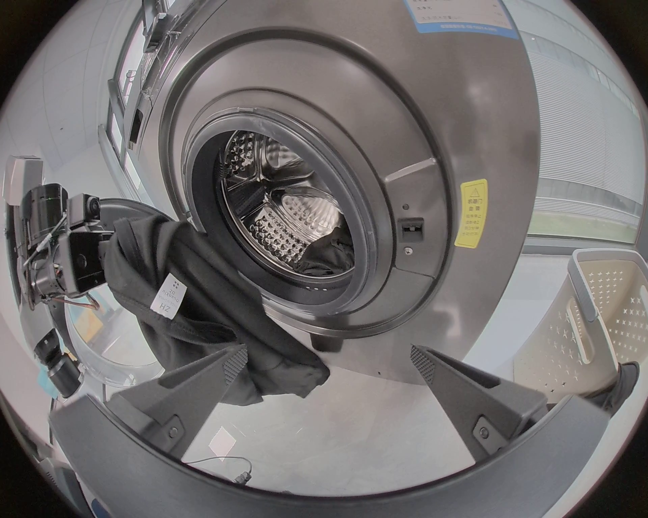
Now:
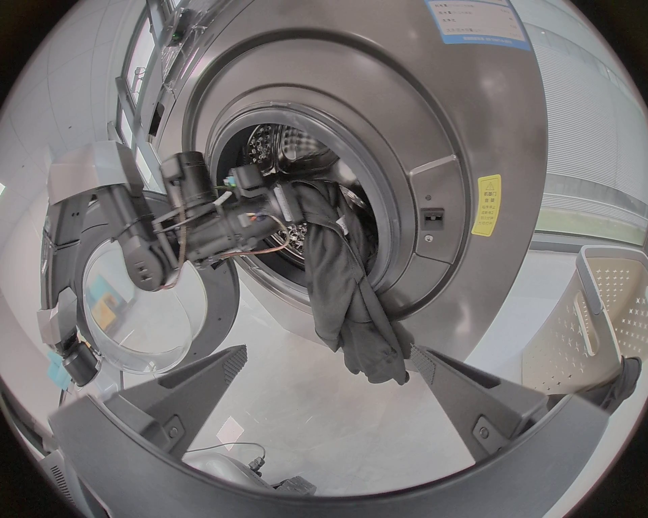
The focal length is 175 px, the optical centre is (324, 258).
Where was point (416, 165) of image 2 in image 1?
[392, 171]
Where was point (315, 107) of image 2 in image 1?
[281, 111]
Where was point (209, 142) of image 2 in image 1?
[183, 150]
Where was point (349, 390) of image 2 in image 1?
[336, 402]
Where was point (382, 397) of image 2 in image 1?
[370, 410]
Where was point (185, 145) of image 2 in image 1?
[162, 152]
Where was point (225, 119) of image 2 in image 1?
[197, 126]
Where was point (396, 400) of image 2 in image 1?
[384, 412]
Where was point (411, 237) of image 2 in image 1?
[390, 249]
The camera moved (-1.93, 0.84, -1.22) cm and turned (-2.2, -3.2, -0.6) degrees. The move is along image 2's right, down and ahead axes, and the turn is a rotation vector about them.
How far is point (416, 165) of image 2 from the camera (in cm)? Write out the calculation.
In image 1: (392, 171)
Lens distortion: too large to triangulate
Estimated depth: about 12.4 cm
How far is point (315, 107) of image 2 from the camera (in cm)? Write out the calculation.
In image 1: (281, 111)
Lens distortion: too large to triangulate
Estimated depth: about 12.5 cm
